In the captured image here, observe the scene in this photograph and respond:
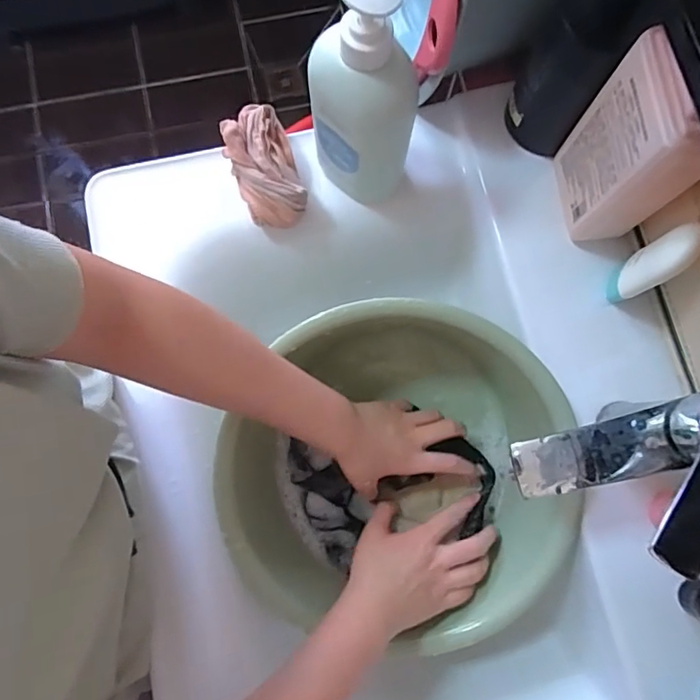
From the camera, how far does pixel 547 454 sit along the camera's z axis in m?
0.352

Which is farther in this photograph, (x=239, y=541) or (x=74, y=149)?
(x=74, y=149)

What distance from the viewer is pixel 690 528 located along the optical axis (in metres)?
0.299

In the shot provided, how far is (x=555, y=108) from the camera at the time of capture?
447 mm

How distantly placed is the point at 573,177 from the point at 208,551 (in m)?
0.452

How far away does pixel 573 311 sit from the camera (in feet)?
1.646

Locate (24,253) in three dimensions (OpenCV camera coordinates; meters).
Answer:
(-0.156, -0.046, 0.251)

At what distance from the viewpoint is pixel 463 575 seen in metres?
0.475

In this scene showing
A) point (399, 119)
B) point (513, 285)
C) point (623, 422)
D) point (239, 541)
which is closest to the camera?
point (623, 422)

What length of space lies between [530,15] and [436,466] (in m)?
0.409

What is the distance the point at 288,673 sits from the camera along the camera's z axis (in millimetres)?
384

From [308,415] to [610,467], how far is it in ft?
0.717

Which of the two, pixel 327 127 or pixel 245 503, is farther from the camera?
pixel 245 503

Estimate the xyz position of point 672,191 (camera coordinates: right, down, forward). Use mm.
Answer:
(239, -117, 380)

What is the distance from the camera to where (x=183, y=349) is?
1.106 ft

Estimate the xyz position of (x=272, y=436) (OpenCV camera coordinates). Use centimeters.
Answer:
(-8.5, 9.4, 57.8)

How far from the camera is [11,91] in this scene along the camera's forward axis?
1492 mm

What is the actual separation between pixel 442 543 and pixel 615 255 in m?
0.305

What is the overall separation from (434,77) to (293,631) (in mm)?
494

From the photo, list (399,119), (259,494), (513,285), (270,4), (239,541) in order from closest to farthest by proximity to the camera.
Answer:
1. (399,119)
2. (239,541)
3. (513,285)
4. (259,494)
5. (270,4)

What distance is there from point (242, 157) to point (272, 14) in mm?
1370

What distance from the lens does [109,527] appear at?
0.351 metres
